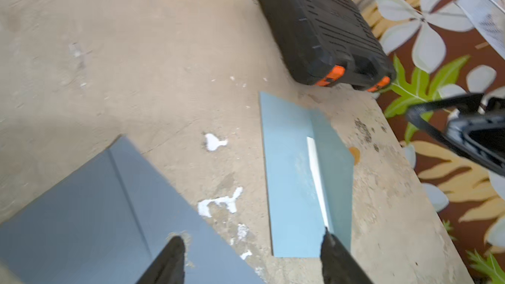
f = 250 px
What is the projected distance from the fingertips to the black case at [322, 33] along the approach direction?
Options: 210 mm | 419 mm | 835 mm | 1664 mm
419 mm
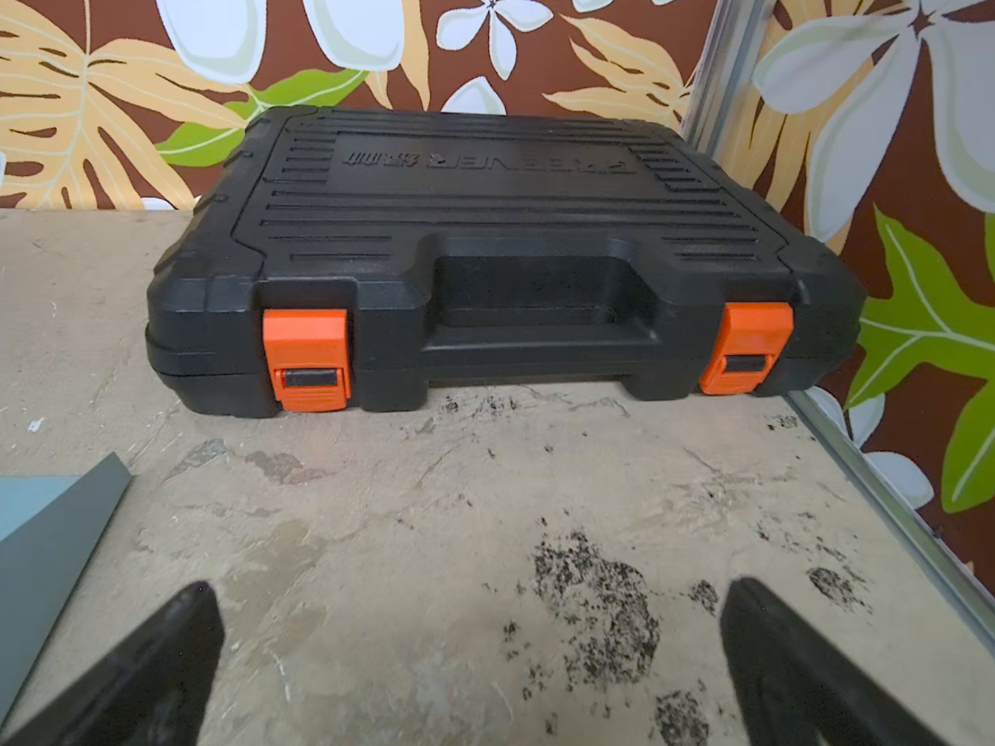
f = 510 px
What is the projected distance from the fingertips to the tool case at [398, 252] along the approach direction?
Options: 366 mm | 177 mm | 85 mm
177 mm
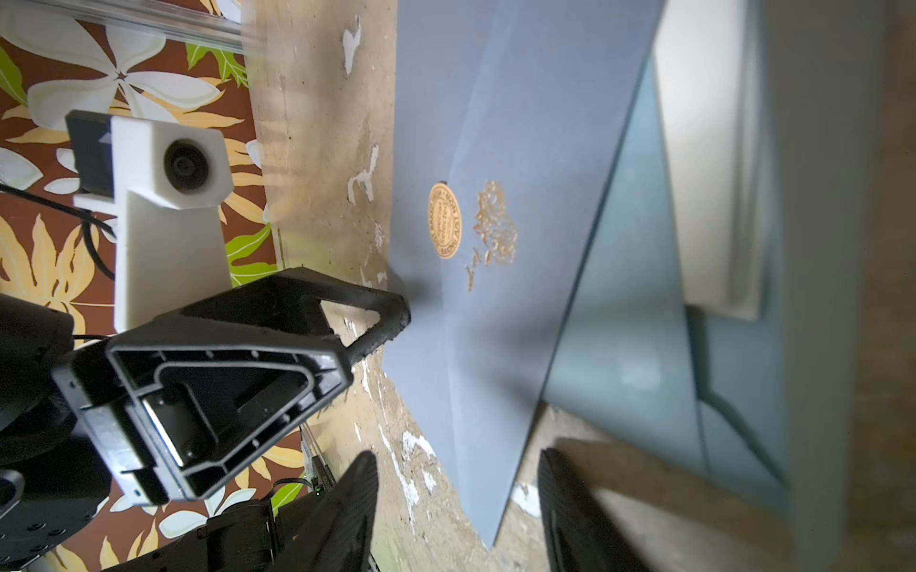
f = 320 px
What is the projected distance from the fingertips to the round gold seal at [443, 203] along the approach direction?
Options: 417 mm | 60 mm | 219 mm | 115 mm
60 mm
